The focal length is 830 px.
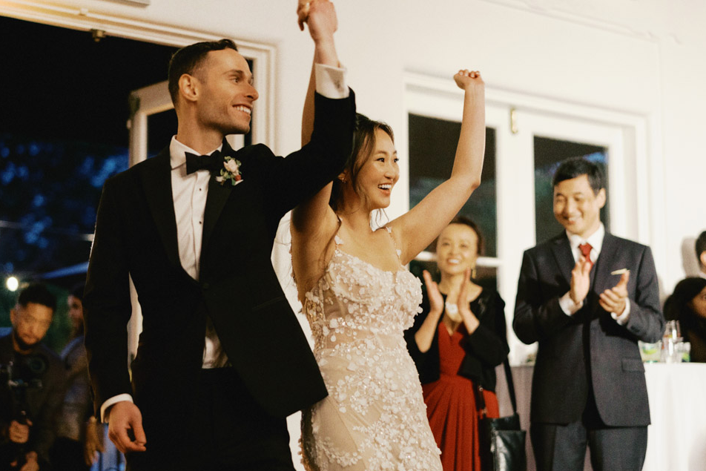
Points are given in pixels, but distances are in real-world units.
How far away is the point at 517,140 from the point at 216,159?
3.27 metres

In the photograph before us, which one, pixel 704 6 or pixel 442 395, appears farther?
pixel 704 6

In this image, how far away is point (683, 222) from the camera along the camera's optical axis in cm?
544

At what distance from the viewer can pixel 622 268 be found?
3902 millimetres

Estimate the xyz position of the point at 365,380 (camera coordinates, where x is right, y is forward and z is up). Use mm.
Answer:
(33, 2237, -391)

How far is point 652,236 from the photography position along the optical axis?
211 inches

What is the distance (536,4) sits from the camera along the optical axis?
5.03 meters

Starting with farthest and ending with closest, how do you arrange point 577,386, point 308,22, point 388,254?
point 577,386 → point 388,254 → point 308,22

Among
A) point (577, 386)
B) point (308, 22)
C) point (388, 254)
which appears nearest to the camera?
point (308, 22)

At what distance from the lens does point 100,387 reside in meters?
1.98

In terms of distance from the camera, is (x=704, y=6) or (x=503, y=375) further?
(x=704, y=6)

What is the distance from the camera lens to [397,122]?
4.41 m

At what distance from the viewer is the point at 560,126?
17.2ft

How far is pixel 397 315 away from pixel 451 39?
8.90 feet

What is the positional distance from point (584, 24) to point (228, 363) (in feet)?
13.1

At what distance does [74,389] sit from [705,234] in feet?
13.6

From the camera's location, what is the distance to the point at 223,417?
6.26 ft

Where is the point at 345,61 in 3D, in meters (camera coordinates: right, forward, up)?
(-0.04, 4.32, 0.90)

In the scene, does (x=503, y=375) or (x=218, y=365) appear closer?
(x=218, y=365)

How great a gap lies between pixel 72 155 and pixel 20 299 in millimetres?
4490

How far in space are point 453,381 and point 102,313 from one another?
2.11 meters

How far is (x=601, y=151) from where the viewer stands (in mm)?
5426

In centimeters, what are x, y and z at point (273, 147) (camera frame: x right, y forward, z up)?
(-39, 407, 43)
